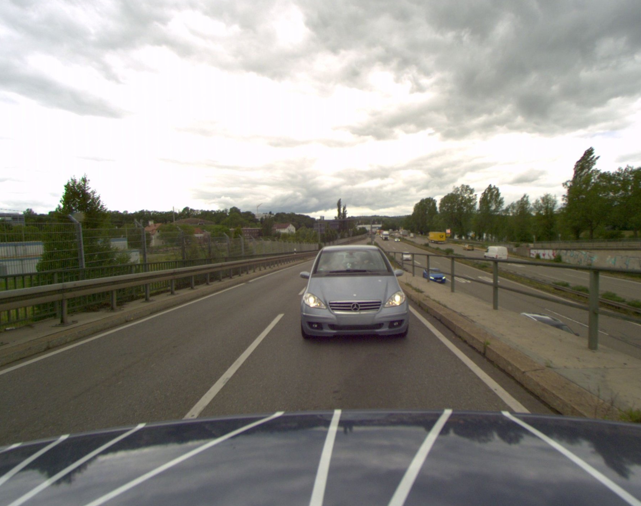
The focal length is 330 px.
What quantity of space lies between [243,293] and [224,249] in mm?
5805

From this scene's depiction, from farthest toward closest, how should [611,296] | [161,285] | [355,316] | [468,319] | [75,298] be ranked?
1. [611,296]
2. [161,285]
3. [75,298]
4. [468,319]
5. [355,316]

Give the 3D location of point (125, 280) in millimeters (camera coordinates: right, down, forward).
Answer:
(-5368, 762, 9351)

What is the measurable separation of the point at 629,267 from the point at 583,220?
18860mm

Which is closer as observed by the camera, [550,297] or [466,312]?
[466,312]

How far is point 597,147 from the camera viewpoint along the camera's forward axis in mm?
62410

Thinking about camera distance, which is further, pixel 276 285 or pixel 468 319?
pixel 276 285

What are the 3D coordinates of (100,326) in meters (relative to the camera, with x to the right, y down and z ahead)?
(-4.52, 1.50, 7.03)

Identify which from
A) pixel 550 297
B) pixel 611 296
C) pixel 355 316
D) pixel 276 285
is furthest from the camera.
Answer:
pixel 550 297

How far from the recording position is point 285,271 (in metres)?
22.5

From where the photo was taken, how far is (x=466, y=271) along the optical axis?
43.9 metres

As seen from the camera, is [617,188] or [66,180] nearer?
[66,180]

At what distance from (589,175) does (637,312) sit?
4643 centimetres

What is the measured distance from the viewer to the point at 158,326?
24.5 feet

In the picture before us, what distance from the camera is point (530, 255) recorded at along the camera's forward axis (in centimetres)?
5917

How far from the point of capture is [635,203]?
42.7 m

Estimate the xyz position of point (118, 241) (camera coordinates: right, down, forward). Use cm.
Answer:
(-562, -34, 946)

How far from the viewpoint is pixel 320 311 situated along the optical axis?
5.10 metres

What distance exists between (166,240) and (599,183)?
6156 cm

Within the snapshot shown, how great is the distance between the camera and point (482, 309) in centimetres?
706

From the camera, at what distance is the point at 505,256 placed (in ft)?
172

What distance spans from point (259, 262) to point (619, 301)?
25487 mm

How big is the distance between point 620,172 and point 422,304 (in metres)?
59.1
